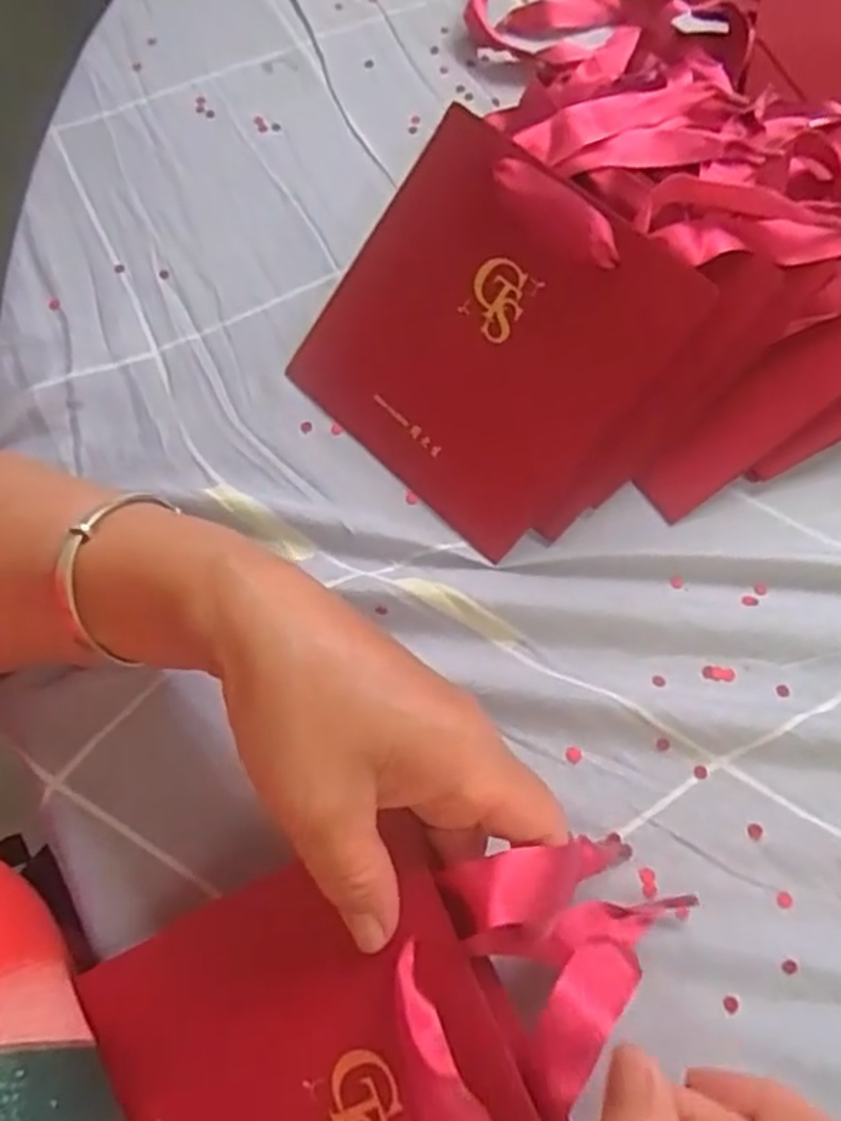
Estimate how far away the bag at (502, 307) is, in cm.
34.6
